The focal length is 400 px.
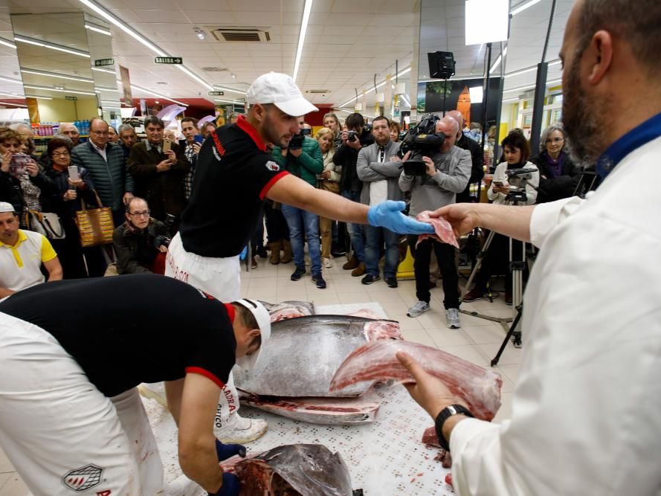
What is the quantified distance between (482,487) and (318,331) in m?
2.05

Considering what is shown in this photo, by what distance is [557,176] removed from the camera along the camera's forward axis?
13.2ft

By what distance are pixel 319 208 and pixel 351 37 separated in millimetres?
8801

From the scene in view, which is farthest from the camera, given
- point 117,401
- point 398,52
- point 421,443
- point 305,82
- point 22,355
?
point 305,82

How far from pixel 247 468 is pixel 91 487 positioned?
60cm

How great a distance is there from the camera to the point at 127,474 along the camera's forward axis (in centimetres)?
144

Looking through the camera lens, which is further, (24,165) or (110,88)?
(110,88)

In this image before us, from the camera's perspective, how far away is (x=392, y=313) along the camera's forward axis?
13.5ft

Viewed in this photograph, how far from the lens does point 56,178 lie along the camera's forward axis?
4295 millimetres

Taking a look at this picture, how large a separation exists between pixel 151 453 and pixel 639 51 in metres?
2.09

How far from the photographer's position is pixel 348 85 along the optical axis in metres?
16.6

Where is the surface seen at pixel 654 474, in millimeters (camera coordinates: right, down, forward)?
(401, 279, 492)

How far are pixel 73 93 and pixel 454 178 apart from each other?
26.3 ft

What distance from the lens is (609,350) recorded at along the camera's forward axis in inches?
19.7

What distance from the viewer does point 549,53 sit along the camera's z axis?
411 inches

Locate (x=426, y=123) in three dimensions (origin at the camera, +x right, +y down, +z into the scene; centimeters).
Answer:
(97, -125, 401)

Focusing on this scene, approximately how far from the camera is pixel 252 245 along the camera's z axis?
5.84m

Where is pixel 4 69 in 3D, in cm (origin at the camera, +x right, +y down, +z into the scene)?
(-1039, -568, 1266)

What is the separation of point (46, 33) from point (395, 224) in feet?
29.8

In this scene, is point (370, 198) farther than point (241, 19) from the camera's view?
No

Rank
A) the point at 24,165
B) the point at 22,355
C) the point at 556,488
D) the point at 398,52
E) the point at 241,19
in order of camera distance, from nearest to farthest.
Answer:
1. the point at 556,488
2. the point at 22,355
3. the point at 24,165
4. the point at 241,19
5. the point at 398,52

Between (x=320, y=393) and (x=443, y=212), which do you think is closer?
(x=443, y=212)

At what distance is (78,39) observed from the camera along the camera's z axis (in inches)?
307
